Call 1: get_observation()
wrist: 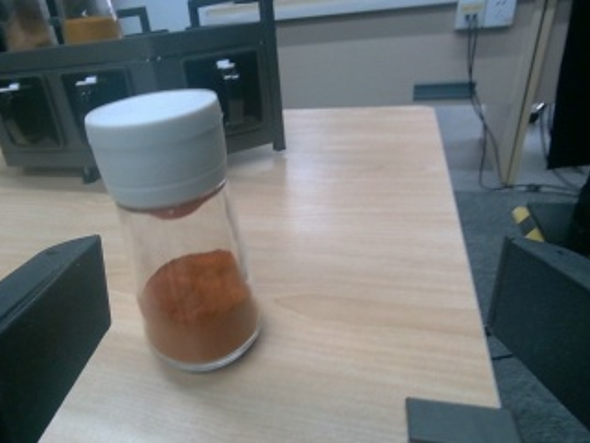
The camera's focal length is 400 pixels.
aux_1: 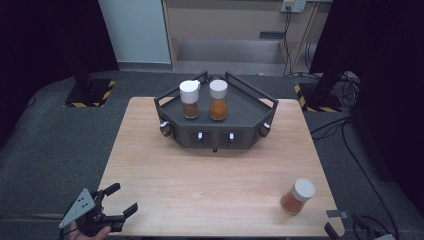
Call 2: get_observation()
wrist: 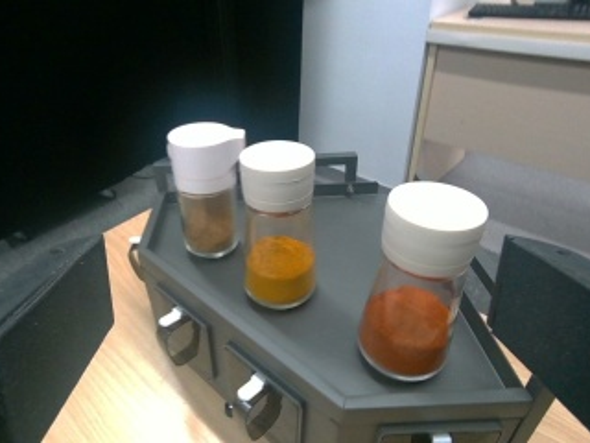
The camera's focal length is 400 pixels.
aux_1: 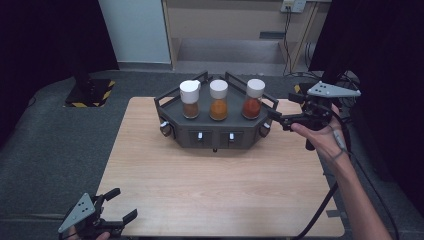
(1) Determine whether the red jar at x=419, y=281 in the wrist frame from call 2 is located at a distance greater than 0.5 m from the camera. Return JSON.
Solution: {"value": false}
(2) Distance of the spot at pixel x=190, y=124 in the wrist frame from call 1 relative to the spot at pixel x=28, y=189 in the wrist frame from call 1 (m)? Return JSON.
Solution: {"value_m": 0.455}
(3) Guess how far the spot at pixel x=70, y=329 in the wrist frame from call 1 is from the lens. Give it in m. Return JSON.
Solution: {"value_m": 0.075}
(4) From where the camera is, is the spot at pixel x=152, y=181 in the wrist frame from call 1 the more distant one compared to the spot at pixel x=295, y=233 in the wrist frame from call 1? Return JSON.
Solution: {"value": false}
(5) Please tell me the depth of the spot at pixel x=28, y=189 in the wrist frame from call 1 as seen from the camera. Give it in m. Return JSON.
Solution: {"value_m": 0.492}
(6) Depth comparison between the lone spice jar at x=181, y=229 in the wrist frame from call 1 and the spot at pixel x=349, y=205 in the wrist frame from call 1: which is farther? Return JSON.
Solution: {"value": "spot at pixel x=349, y=205 in the wrist frame from call 1"}
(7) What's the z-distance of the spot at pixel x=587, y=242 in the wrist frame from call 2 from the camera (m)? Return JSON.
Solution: {"value_m": 1.721}
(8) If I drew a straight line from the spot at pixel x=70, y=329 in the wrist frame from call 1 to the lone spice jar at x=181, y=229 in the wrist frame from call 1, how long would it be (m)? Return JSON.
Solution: {"value_m": 0.100}
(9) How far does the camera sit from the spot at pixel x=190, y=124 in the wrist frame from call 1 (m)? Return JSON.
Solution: {"value_m": 0.154}
